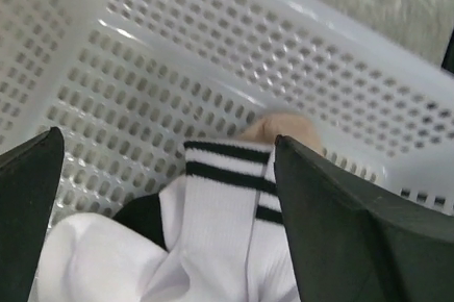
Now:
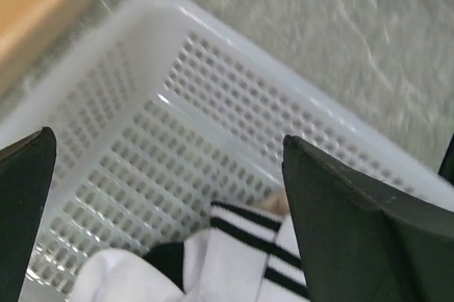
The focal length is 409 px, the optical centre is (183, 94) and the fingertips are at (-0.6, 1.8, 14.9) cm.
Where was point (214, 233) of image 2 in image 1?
[191, 181]
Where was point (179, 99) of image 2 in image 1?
[130, 24]
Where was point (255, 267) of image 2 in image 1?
[244, 208]
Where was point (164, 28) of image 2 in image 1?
out of view
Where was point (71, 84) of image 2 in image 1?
out of view
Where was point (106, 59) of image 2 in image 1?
out of view
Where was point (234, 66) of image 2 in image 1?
out of view
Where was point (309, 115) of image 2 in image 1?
[290, 24]
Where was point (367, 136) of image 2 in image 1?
[362, 41]
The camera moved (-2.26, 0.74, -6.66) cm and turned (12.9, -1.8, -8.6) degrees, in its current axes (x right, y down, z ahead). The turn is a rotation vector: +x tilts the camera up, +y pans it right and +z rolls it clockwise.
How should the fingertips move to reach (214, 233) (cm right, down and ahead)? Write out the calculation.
Match in image 1: (191, 181)
Lens distortion: small
Corrected for the turn = (191, 181) rotated by (-12.9, 1.8, 8.6) degrees = (184, 285)
Parallax in y = 285 - 233 = 52 px
Pixels from centre = 285 - 94 = 191 px
Depth = (focal length · move down - pixels from centre · move ahead) / parallax = (409 · 0.74 - 191 · (-6.66)) / 52 = (302.66 - (-1272.06)) / 52 = 1574.72 / 52 = 30.3 cm
Right of the camera = (x - centre x) · depth / focal length = (214 - 183) · 30.3 / 409 = 2.3 cm
Down from the camera = (y - centre y) · depth / focal length = (233 - 94) · 30.3 / 409 = 10.3 cm
Offset = (right, down, depth) - fingertips = (2.3, 10.3, 30.3) - (-0.6, 1.8, 14.9) = (2.9, 8.5, 15.4) cm
Between the fingers? no
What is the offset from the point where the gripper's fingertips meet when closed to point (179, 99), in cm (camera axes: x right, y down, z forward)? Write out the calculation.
Match in image 1: (130, 24)
Lens distortion: small
Corrected for the turn = (130, 24) rotated by (-12.9, 1.8, 8.6) degrees = (148, 110)
Parallax in x = 148 - 179 = -31 px
Pixels from centre = 148 - 183 = -35 px
Depth = (focal length · move right - pixels from centre · move ahead) / parallax = (409 · (-2.26) - (-35) · (-6.66)) / (-31) = (-924.34 - 233.1) / (-31) = -1157.44 / (-31) = 37.3 cm
Right of the camera = (x - centre x) · depth / focal length = (179 - 183) · 37.3 / 409 = -0.4 cm
Down from the camera = (y - centre y) · depth / focal length = (99 - 94) · 37.3 / 409 = 0.5 cm
Offset = (right, down, depth) - fingertips = (-0.4, 0.5, 37.3) - (-0.6, 1.8, 14.9) = (0.2, -1.3, 22.4) cm
Between the fingers? no
